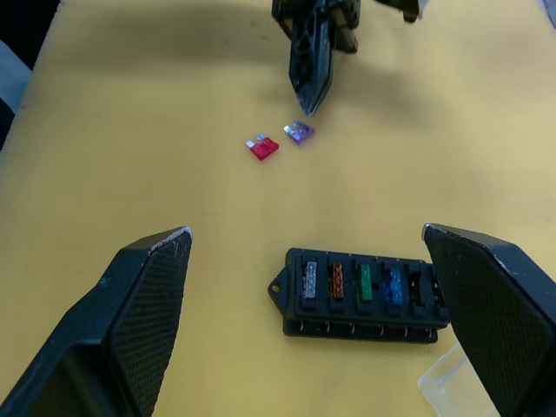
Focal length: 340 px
width of the red fuse seen at <263, 148> in scene ... 1.8cm
closer: the fuse box or the purple fuse seen at <301, 132> ... the fuse box
